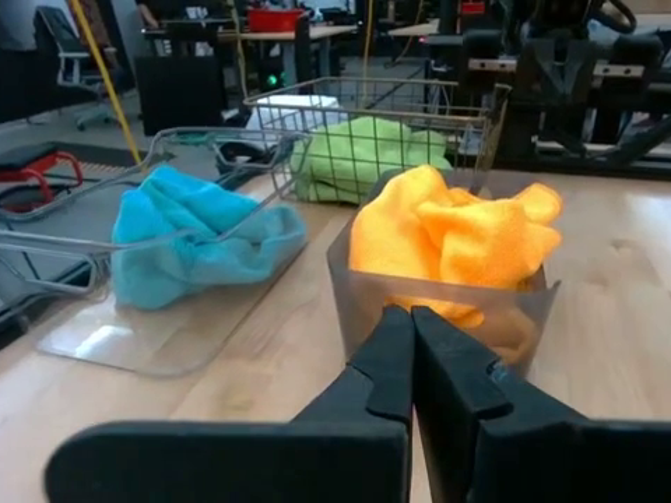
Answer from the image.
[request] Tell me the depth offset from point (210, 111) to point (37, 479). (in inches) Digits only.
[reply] -145.6
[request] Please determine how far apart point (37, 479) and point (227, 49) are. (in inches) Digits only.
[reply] 197.0
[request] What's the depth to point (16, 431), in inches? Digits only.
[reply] 11.0
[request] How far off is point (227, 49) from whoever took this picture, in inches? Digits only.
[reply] 183.7
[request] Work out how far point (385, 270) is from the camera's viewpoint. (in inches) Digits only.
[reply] 11.3
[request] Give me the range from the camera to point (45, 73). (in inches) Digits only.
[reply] 187.6
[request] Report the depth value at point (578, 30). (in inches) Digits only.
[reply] 17.1
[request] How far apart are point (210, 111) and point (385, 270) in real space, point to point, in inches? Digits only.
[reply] 157.7
